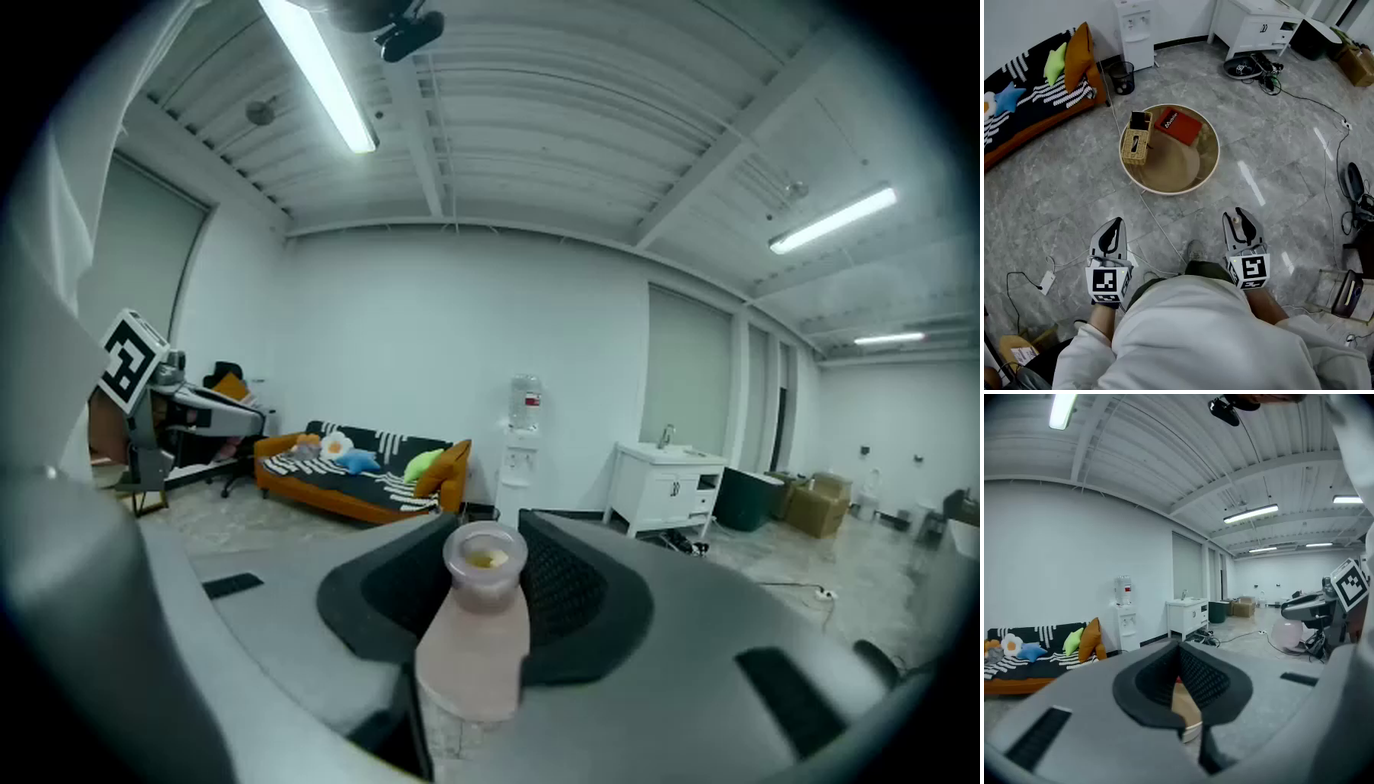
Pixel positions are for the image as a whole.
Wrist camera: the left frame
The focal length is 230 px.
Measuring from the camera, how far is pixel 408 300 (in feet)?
6.665

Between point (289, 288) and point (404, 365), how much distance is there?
1.743 m

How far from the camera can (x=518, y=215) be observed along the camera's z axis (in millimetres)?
1881

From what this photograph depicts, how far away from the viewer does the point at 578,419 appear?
6.845 ft

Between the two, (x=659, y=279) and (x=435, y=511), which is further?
(x=659, y=279)

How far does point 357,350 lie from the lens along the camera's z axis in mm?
2020

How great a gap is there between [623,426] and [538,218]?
2211 mm

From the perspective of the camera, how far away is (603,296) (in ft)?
6.851

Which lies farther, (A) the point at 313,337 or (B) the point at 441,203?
(A) the point at 313,337

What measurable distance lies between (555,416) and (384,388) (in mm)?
1613

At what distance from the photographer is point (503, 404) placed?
206.3 centimetres

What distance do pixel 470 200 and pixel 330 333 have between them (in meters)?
1.922

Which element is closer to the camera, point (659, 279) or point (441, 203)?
point (441, 203)

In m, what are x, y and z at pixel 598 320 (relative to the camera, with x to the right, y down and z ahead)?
(1.067, -0.734, 2.087)

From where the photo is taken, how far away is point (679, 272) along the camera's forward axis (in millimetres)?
2123

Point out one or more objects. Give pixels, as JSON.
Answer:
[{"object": "small pale pink bottle", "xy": [476, 645]}]

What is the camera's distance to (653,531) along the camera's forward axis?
162.5 centimetres

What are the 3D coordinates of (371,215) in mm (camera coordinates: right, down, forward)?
(-1213, -1832, 1835)
